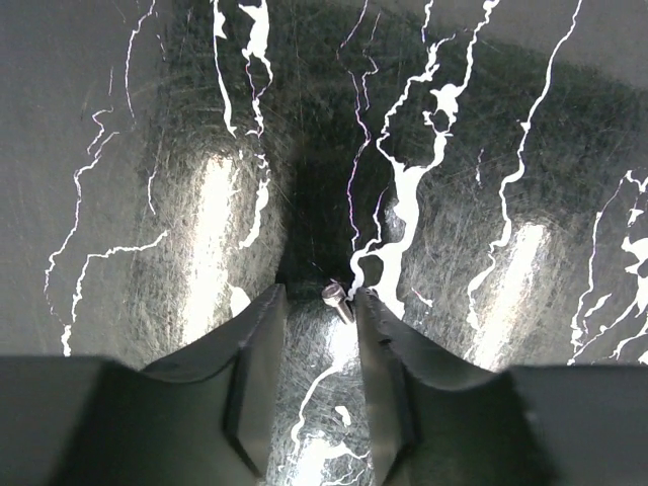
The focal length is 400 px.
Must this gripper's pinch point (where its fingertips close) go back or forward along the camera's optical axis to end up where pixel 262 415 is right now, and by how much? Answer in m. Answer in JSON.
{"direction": "back", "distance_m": 0.046}

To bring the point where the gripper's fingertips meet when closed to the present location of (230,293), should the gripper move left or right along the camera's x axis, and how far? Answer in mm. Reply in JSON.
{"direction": "left", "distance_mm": 35}

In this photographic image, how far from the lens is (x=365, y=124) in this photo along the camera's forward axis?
0.438 ft

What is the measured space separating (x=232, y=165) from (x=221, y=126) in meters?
0.014

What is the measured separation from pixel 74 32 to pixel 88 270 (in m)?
0.082

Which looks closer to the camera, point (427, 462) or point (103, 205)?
point (427, 462)

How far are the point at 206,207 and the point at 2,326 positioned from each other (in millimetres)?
99

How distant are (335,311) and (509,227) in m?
0.072

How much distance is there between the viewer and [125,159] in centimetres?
13.7

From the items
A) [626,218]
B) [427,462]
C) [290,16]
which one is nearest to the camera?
[427,462]

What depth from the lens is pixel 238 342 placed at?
0.294 ft

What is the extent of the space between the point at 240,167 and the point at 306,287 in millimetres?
50

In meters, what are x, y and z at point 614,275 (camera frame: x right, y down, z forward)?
(0.112, 0.011, 0.151)

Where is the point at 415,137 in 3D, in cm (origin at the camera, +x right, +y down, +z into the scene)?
(3.1, -3.7, 13.5)

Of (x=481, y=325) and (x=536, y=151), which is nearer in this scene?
(x=536, y=151)

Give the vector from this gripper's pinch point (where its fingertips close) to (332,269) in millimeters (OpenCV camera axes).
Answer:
(5, -11, 0)

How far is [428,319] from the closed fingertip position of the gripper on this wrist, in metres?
0.044

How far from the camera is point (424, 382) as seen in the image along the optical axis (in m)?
0.060

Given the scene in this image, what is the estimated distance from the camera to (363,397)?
167mm

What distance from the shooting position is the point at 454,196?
0.463 ft

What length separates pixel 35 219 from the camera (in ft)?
0.470

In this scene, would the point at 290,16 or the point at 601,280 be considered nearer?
the point at 290,16

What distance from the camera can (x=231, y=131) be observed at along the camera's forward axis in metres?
0.134

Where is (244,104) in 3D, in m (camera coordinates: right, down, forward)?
(-0.027, -0.047, 0.131)

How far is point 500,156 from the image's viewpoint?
0.137 metres

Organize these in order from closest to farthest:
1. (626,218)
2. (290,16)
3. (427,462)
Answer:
1. (427,462)
2. (290,16)
3. (626,218)

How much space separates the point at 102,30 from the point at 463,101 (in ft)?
0.390
